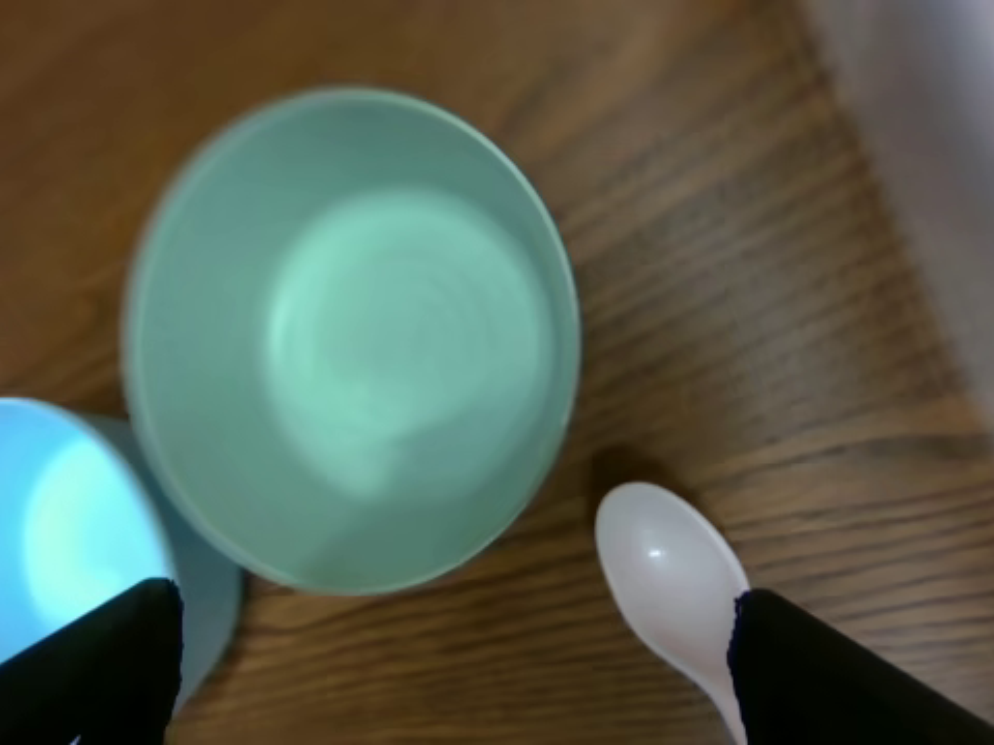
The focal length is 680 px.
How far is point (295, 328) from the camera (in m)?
0.22
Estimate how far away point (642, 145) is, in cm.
18.3
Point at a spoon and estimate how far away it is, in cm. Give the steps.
Position in the image: (678, 582)
Endpoints: (648, 644), (738, 561)
Span in the image = sqrt((738 - 648)**2 + (644 - 561)**2) = 122 px
Physical span ~ 3.3 cm
Depth = focal length * physical span / span in the image = 680 * 3.3 / 122 = 18.4 cm
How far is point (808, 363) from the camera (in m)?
0.17
